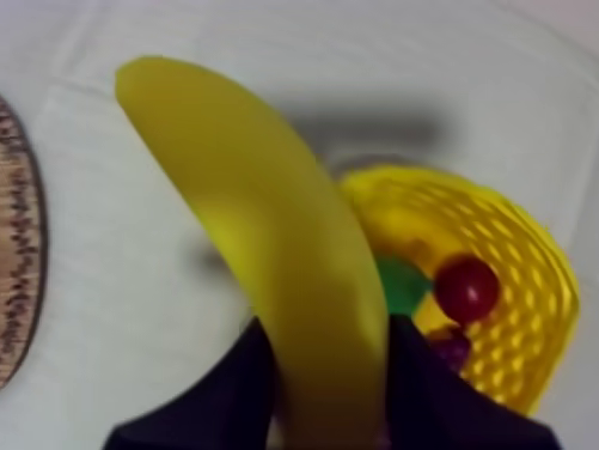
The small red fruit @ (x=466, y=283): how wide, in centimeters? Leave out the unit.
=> 4.4
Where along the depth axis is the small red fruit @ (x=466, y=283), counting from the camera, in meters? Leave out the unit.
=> 0.308
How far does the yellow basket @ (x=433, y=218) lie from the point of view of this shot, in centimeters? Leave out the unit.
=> 31.5
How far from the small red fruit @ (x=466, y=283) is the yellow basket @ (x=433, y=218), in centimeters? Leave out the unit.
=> 5.0
